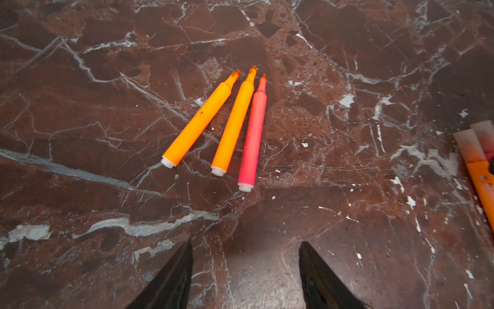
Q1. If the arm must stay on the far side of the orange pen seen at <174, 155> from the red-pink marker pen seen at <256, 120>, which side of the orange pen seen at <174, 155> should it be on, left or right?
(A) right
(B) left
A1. B

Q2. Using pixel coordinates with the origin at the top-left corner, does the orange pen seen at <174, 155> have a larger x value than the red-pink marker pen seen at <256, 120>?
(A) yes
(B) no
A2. B

